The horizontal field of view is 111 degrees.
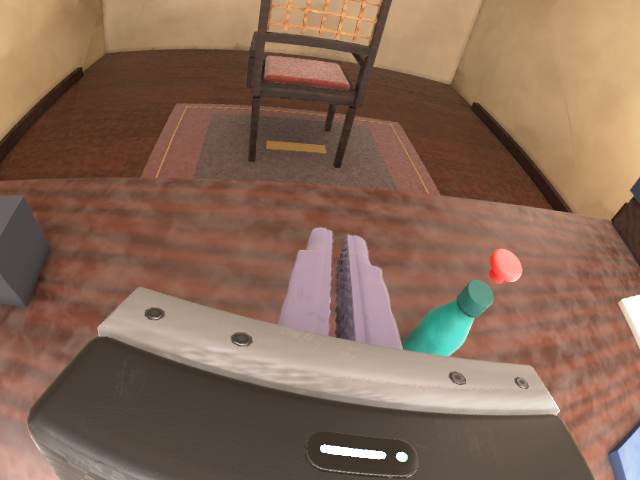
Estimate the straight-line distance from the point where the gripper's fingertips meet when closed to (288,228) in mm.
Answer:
381

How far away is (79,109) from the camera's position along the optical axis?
2134 millimetres

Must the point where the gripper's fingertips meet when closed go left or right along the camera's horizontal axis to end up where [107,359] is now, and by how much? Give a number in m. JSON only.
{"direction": "left", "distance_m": 0.047}

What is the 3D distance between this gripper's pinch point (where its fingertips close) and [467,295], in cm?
20.2

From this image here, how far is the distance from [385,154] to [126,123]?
1.955 metres

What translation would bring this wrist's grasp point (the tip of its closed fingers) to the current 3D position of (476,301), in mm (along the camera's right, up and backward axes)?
(152, -57, -122)

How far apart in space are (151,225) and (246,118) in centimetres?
200.5

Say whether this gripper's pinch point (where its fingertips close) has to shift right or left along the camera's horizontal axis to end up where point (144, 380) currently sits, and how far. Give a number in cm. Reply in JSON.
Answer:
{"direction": "left", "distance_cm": 3.8}

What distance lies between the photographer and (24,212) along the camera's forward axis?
0.348 m

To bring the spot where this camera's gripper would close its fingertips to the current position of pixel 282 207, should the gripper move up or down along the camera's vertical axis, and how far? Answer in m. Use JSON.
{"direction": "up", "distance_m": 0.065}

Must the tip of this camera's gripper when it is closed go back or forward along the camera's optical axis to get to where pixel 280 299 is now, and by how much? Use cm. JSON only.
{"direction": "forward", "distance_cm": 28.0}

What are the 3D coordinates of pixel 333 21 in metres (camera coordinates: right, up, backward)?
(0.162, 2.616, -3.343)

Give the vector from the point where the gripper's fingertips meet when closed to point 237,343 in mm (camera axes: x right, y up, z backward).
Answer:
(-25, -15, 121)

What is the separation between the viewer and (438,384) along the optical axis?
6.5 cm

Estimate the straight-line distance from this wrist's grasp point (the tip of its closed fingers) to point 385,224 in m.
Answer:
0.444

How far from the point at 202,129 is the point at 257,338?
2.333 meters

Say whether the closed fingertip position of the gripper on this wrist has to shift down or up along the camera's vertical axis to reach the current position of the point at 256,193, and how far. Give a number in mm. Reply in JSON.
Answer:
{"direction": "up", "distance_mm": 93}

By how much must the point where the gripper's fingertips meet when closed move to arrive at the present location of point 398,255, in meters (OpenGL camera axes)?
(0.129, -0.021, -0.381)

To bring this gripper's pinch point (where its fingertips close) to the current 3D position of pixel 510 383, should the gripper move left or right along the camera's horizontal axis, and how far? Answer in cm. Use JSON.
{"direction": "right", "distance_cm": 4.0}

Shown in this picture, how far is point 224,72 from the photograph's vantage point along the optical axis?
2913 mm
